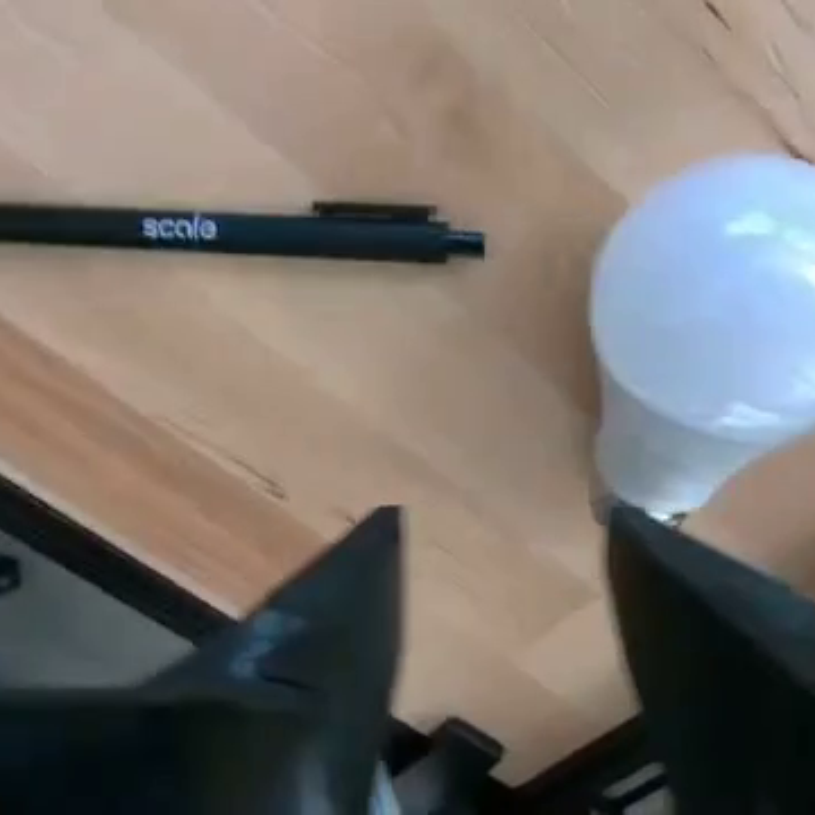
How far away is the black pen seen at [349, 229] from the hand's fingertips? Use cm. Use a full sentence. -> The black pen lies roughly 9.9 cm from the fingertips.
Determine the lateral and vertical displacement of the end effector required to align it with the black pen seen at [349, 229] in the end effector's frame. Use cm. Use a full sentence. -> To center the black pen seen at [349, 229] on the tool axis, the gripper moves 3.3 cm left and 3.4 cm up.
